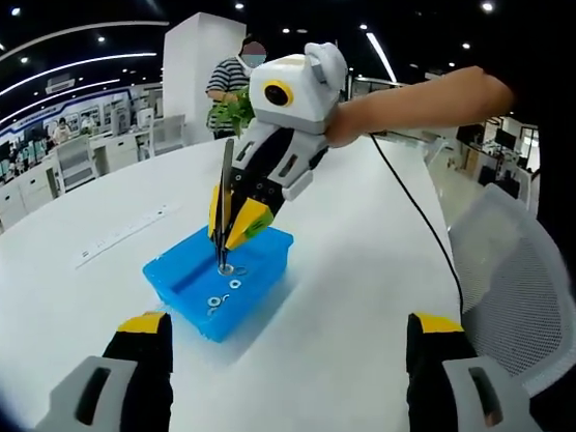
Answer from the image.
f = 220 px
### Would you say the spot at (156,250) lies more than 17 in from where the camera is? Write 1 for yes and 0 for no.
0

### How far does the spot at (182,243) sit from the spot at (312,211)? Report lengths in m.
0.280 m

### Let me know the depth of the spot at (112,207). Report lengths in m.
0.442 m

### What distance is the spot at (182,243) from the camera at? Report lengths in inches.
10.4 in

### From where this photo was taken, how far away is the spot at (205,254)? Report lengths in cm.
30.2 cm

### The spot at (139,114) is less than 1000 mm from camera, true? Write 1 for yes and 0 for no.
0

